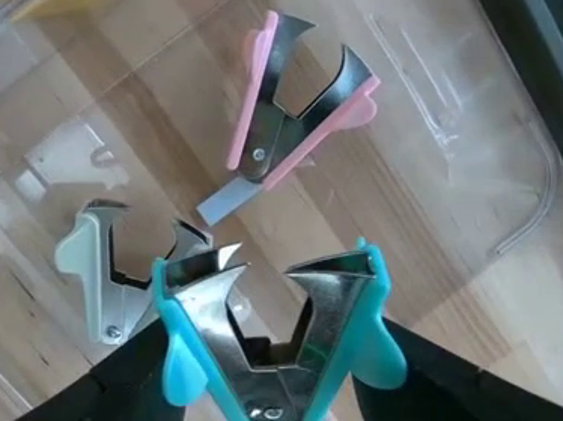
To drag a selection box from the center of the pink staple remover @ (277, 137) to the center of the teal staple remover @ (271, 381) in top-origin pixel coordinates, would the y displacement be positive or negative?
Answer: Positive.
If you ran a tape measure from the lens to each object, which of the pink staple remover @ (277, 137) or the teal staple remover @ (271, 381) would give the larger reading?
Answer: The pink staple remover.
